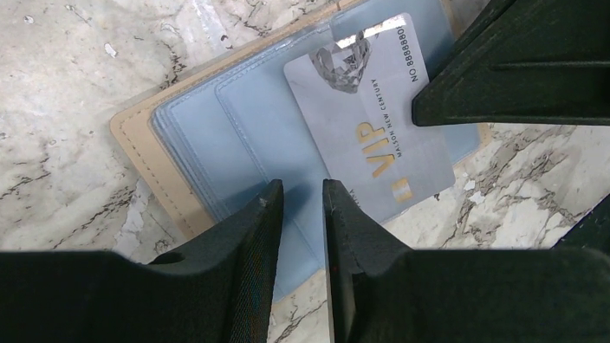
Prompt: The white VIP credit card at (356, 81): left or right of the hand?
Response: right

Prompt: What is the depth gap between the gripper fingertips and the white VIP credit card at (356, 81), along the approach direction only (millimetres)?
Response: 35

